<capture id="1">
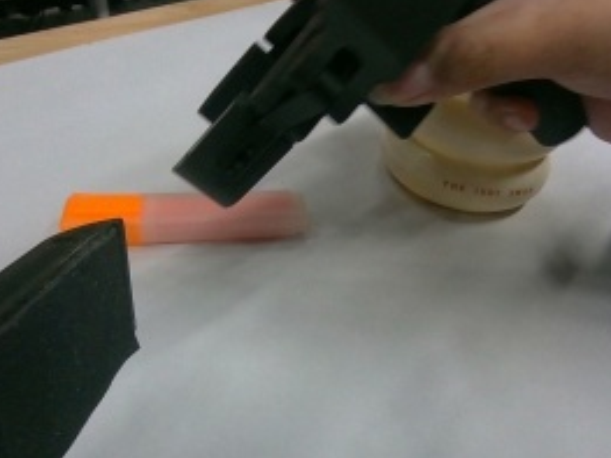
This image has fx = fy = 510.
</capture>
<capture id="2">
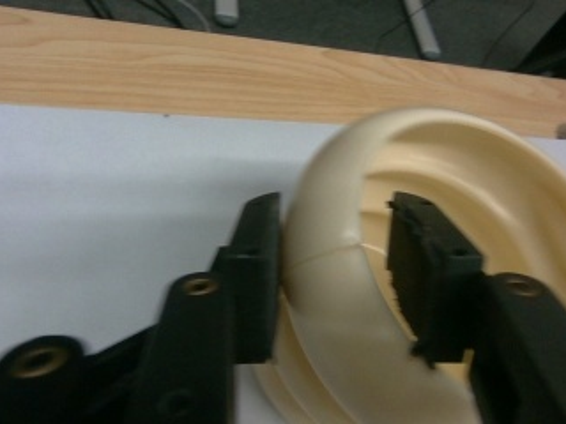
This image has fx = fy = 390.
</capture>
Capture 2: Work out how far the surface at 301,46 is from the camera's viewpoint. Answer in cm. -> Approximately 29.9 centimeters.
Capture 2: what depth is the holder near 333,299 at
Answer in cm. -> 7.4 centimeters.
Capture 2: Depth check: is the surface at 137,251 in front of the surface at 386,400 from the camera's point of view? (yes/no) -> No
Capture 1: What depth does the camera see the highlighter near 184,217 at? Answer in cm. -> It's 24.5 centimeters away.
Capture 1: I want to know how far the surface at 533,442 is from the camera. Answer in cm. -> About 18.4 centimeters.
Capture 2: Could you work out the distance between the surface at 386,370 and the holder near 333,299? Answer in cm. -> 1.6 centimeters or so.
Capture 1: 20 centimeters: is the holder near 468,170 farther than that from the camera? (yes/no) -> Yes
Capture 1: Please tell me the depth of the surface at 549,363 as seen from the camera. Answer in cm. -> 21.2 centimeters.
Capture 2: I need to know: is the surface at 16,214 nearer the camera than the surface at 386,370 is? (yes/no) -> No
